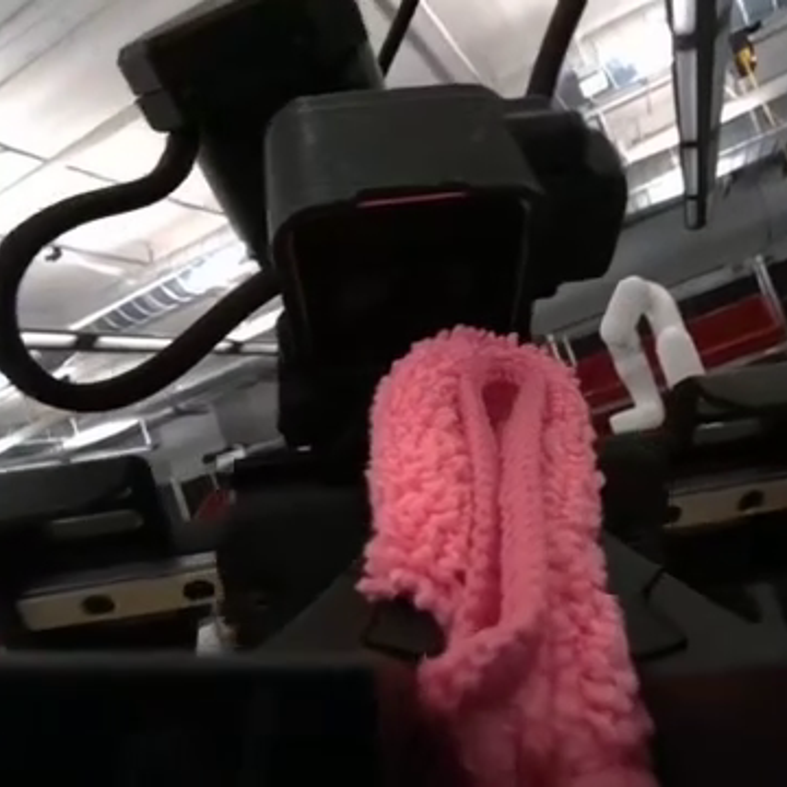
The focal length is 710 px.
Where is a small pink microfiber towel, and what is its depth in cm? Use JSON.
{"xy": [482, 462], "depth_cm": 8.2}
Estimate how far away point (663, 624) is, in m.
0.064
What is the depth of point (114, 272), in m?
4.046
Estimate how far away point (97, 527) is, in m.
0.135
